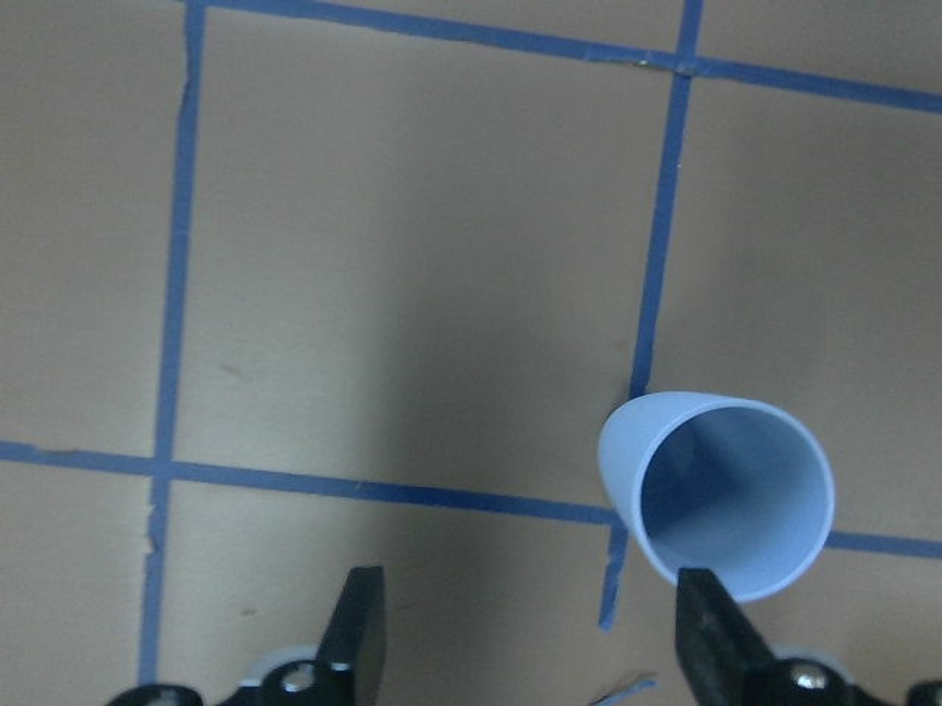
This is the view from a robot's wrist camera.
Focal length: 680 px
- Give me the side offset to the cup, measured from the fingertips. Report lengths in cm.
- 11.1 cm right
